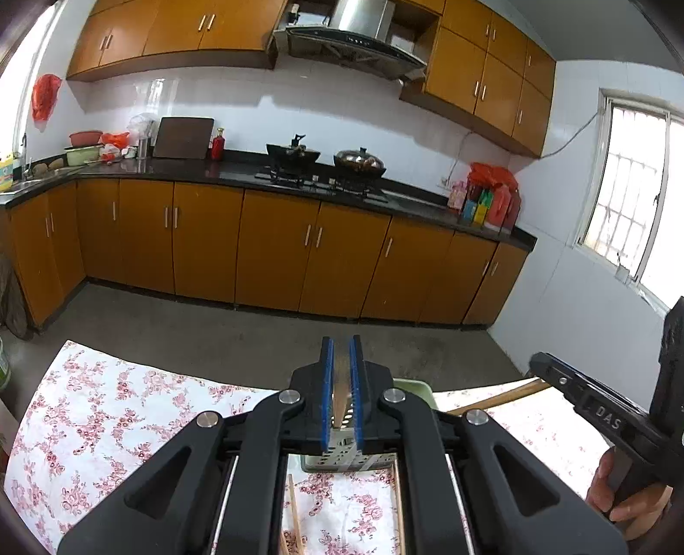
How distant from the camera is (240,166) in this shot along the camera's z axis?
55.86 inches

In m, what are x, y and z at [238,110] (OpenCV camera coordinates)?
(-0.673, -1.091, 1.395)

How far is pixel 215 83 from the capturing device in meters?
1.266

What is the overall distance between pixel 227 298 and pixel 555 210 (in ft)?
7.343

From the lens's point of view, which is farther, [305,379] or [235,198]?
[235,198]

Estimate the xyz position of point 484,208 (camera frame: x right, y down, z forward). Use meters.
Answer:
(1.061, -0.515, 1.745)

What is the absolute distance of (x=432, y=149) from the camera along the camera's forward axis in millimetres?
1721

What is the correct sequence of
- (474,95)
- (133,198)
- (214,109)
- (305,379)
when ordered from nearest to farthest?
(305,379)
(133,198)
(474,95)
(214,109)

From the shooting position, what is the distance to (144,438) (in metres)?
0.231

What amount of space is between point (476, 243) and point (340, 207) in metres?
0.879

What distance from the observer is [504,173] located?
1.696m

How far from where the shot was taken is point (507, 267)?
163.2 cm

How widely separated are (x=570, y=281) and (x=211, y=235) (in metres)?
2.152

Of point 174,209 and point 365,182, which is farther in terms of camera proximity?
point 365,182

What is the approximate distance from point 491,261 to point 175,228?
74.89 inches

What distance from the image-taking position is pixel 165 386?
31.3 centimetres

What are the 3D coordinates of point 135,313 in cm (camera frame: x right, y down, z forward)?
(-116.9, 20.6, 116.7)

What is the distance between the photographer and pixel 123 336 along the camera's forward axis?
1003 millimetres

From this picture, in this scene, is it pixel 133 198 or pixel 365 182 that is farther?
pixel 365 182

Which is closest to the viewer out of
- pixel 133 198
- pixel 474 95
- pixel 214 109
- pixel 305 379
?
pixel 305 379

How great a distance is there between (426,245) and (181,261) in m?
1.365

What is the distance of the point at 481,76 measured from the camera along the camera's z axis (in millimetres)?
1159

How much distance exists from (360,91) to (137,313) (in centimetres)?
196.0
